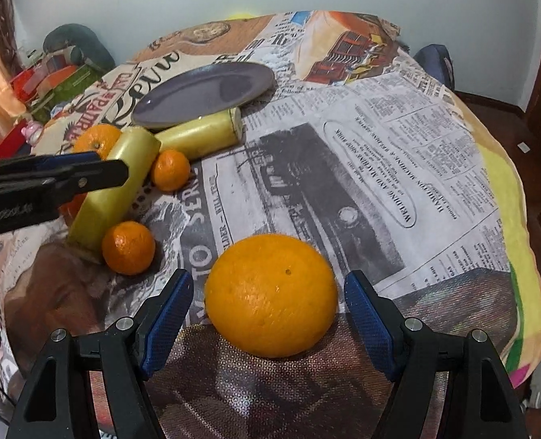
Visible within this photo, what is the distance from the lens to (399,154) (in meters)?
0.188

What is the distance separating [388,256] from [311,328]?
0.079 m

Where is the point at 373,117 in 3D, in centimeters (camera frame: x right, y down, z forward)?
(10.5, -10.3, 22.2)

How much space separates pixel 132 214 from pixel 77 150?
10.3 centimetres

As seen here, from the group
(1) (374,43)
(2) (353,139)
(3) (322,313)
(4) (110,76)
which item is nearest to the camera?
(3) (322,313)

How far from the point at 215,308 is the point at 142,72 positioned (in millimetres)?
546

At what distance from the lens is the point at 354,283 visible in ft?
0.318

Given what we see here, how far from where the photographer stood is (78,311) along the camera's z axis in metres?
0.118

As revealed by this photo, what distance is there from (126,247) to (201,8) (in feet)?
4.691

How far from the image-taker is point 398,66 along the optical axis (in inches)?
11.43

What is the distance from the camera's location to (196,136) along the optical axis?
202mm

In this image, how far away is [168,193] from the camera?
19.3 cm

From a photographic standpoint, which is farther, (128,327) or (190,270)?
(190,270)

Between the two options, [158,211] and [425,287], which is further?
[158,211]

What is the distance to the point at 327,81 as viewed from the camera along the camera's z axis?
0.277 m

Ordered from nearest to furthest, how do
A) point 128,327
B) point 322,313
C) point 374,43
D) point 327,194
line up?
point 128,327 < point 322,313 < point 327,194 < point 374,43

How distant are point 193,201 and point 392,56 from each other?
0.426 meters

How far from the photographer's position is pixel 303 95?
26.2cm

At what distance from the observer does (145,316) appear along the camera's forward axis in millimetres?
74

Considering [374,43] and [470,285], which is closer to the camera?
[470,285]

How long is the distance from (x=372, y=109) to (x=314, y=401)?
25.8cm

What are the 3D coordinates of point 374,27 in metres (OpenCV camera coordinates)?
(0.235, -0.425, 0.394)

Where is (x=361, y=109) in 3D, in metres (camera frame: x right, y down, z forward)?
(0.096, -0.114, 0.231)
